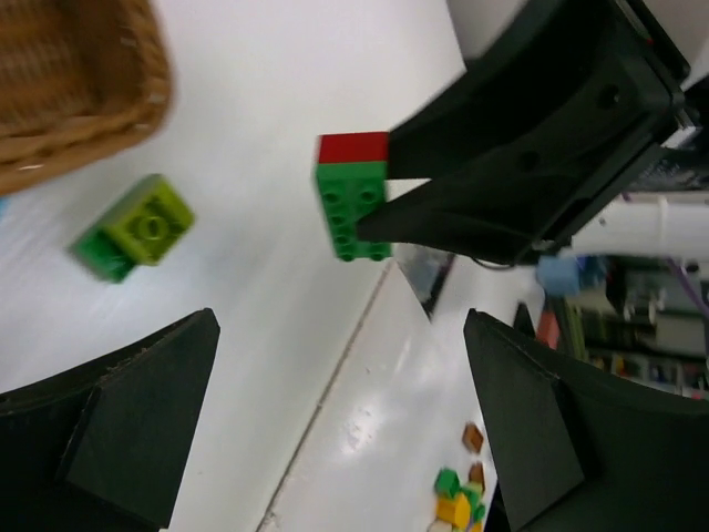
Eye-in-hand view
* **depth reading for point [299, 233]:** 38.4 cm.
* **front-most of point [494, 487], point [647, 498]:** Point [647, 498].
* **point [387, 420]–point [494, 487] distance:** 45.6 cm.
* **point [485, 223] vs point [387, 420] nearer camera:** Point [485, 223].
